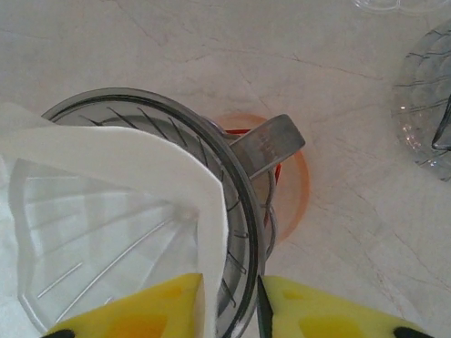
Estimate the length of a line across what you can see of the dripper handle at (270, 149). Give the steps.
Real size: about 1.4 cm
Edge pixels: (257, 126), (279, 163)
Apparent size = sqrt((279 - 257)^2 + (163 - 126)^2) = 43 px
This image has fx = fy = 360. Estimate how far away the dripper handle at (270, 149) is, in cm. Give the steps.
Depth = focal length * real size / apparent size = 360 * 1.4 / 43 = 11.7 cm
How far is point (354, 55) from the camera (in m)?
0.26
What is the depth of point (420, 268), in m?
0.24
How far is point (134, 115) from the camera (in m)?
0.13
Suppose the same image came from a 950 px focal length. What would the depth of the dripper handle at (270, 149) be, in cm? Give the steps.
Depth = focal length * real size / apparent size = 950 * 1.4 / 43 = 30.9 cm
